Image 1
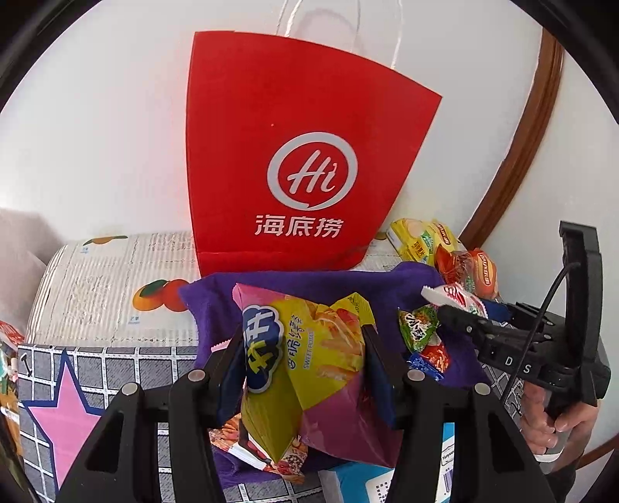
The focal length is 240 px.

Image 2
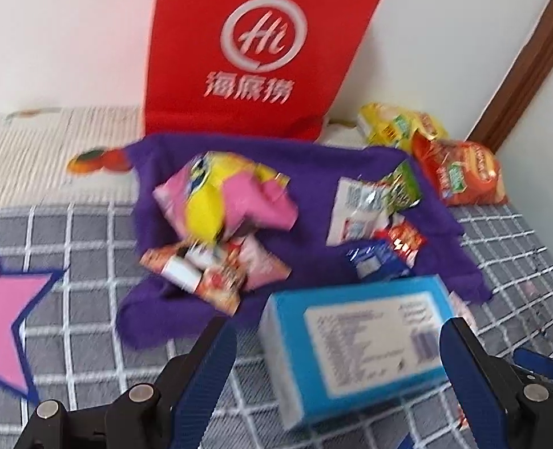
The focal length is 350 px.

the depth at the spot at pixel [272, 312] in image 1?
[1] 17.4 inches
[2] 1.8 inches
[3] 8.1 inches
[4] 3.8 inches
[4]
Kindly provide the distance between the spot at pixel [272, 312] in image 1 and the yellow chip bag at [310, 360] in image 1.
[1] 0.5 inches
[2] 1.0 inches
[2]
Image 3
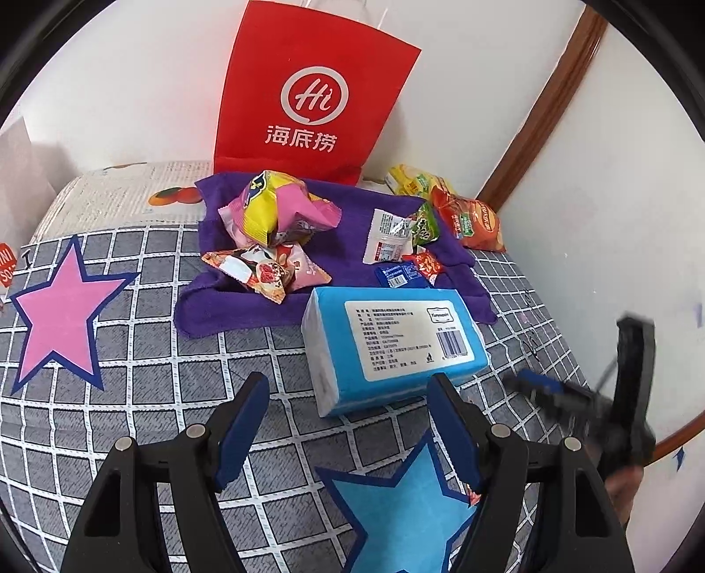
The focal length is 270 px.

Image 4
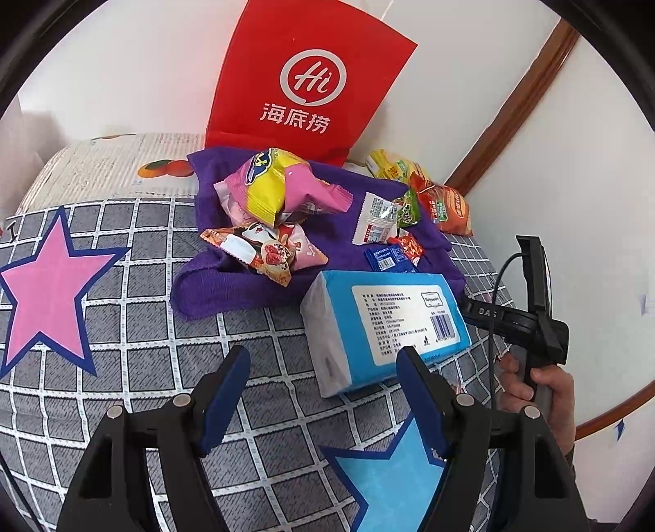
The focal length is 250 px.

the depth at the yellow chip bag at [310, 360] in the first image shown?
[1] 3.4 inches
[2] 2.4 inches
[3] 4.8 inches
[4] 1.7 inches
[1]
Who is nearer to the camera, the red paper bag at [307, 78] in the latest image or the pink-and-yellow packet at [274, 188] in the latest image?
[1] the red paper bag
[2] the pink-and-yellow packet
[2]
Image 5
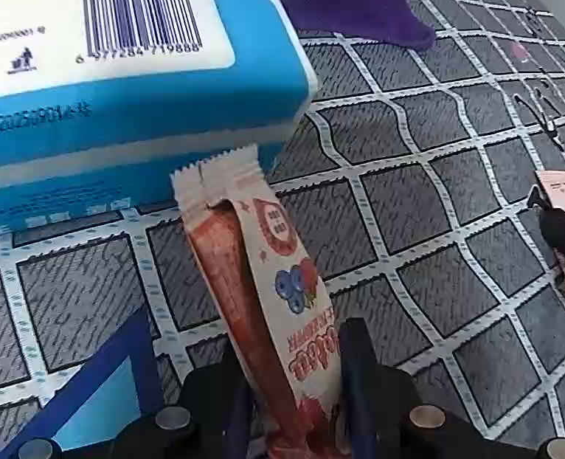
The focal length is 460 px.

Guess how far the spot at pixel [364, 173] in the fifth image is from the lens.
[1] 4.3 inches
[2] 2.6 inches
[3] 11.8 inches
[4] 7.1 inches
[4]
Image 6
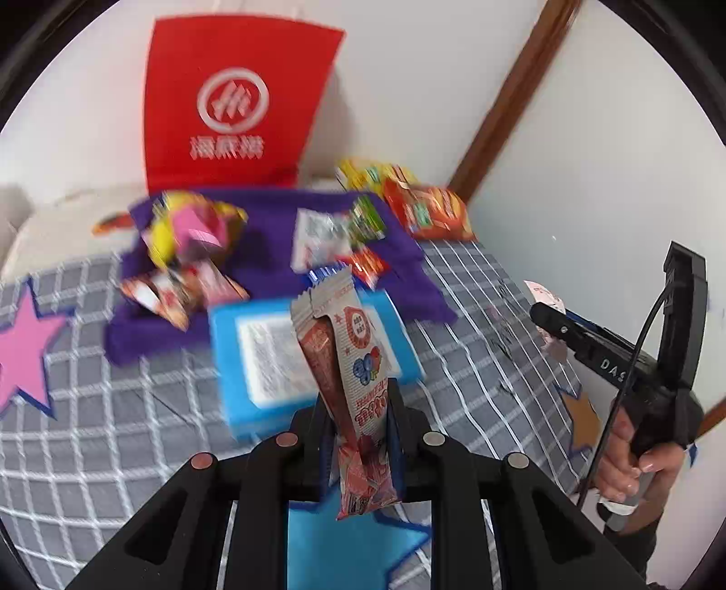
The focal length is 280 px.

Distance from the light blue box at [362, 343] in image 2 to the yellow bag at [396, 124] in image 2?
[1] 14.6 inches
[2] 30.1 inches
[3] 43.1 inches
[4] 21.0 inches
[1]
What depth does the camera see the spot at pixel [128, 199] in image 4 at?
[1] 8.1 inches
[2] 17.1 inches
[1]
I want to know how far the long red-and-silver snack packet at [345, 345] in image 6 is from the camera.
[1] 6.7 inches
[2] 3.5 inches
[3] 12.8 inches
[2]
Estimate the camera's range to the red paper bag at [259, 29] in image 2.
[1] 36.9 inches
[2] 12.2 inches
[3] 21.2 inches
[2]
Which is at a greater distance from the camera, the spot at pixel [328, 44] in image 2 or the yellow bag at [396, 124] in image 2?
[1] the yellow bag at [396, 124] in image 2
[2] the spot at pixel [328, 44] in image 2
[1]
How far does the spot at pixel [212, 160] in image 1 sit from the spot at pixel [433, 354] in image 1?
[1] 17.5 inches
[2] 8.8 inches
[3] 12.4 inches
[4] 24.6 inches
[3]
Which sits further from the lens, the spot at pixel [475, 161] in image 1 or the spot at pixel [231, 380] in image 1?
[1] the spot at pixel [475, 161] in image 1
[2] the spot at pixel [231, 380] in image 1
[1]
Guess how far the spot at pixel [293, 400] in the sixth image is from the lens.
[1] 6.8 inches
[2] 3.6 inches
[1]
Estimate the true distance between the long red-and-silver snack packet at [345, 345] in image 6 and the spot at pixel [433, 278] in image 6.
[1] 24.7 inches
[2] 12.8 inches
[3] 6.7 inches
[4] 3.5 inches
[2]
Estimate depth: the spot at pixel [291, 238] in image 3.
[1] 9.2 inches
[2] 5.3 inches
[1]
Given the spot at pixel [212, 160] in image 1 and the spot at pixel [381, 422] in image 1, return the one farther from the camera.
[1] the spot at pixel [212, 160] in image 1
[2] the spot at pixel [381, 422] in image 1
[1]
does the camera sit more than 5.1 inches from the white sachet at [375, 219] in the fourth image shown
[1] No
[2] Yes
[2]
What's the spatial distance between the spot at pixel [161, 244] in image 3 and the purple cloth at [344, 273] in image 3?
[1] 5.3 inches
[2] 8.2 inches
[2]
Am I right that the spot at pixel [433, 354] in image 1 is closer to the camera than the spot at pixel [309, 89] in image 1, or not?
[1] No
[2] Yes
[1]
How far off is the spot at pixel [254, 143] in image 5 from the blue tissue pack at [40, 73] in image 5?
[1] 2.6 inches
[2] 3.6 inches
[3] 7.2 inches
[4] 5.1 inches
[1]
